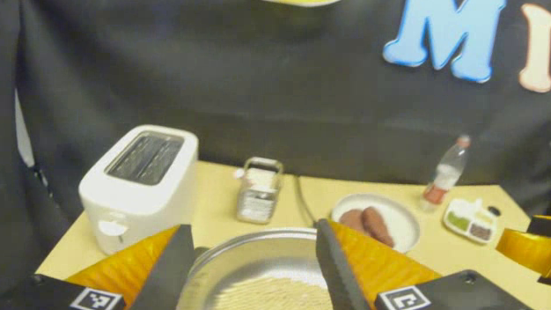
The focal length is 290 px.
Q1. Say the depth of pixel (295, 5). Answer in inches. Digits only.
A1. 18.5

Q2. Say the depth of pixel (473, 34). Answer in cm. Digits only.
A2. 48.6

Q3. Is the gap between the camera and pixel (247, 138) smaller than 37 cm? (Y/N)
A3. N

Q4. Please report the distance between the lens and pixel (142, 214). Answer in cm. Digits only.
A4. 30.2

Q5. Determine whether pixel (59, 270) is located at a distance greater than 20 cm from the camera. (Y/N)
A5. Y

